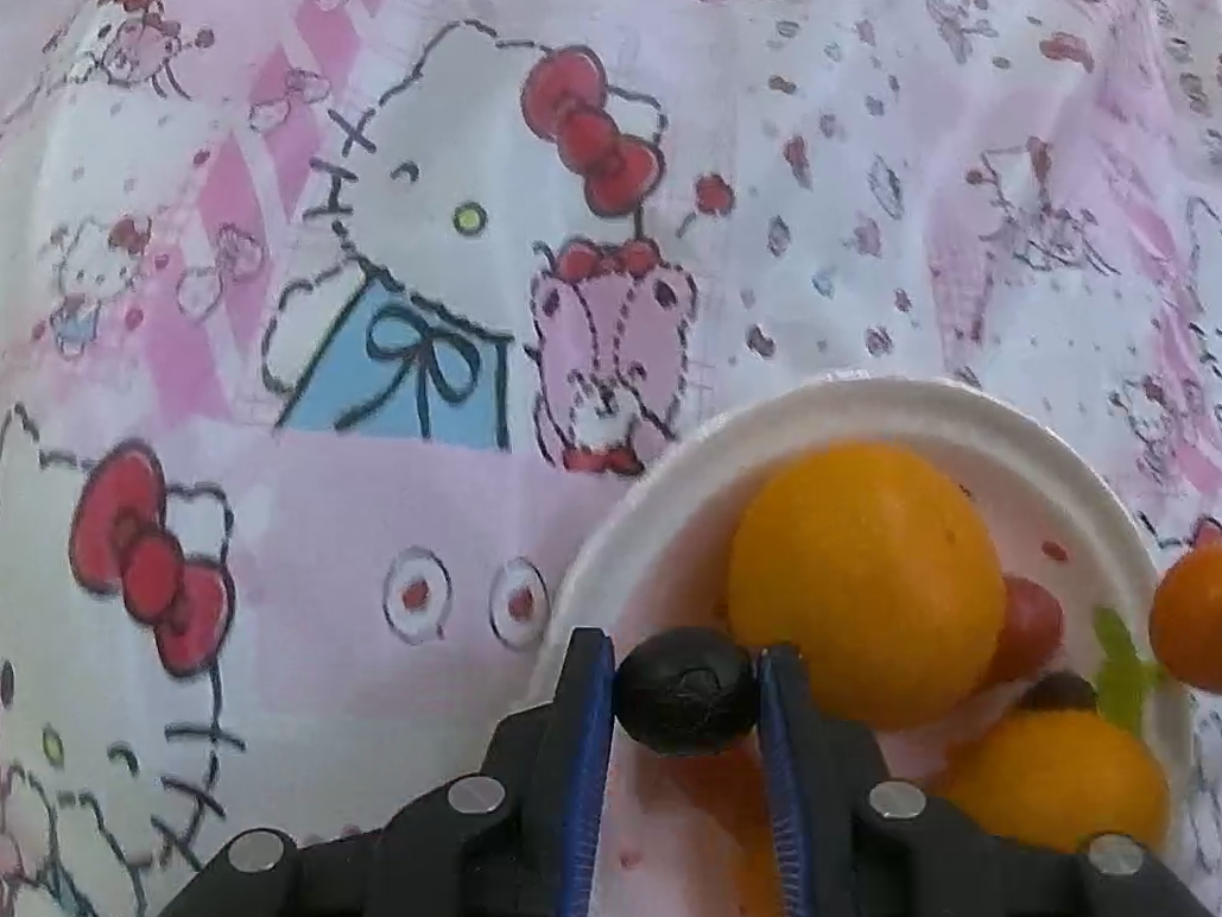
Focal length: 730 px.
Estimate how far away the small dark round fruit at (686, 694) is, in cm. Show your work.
Actual size ≈ 2.1 cm
Edges: (686, 627), (686, 753)
Size in pixels = 753 − 627 = 126 px
Depth = focal length × actual size / size in pixels = 730 × 2.1 / 126 = 12.2 cm
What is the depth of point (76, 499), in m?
0.11
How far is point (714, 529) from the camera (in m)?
0.16
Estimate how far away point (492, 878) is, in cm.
6.9
